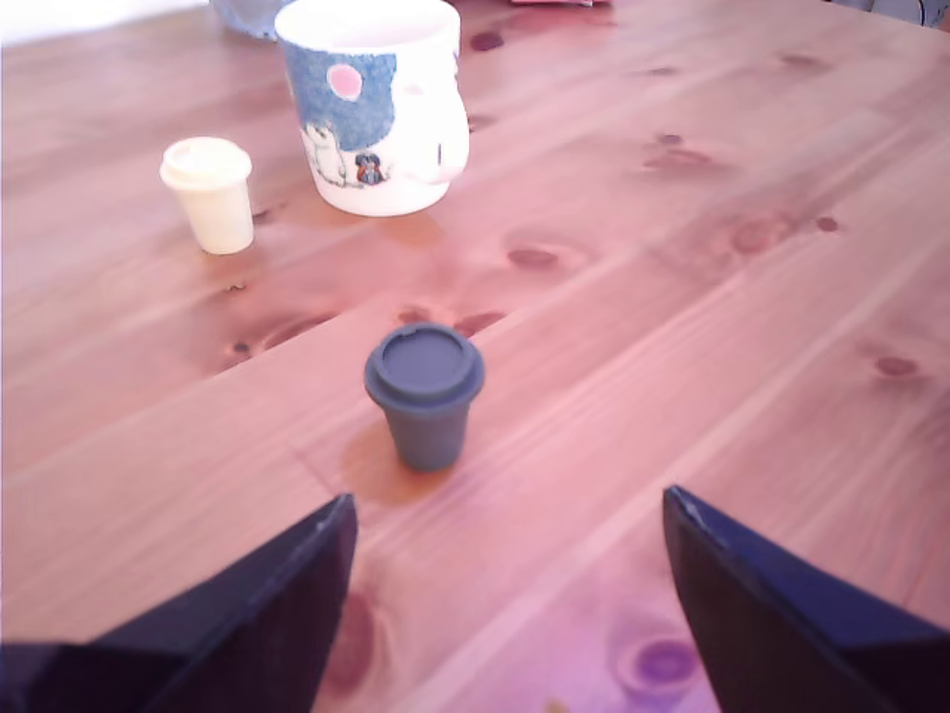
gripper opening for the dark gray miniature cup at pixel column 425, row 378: 3 cm
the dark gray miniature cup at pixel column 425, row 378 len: 4 cm
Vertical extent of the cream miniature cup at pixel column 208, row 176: 4 cm
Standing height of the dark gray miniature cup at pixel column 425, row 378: 4 cm
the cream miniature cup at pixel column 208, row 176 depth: 28 cm
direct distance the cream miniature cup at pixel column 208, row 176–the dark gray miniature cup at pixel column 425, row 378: 15 cm
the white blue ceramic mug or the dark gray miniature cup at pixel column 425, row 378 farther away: the white blue ceramic mug
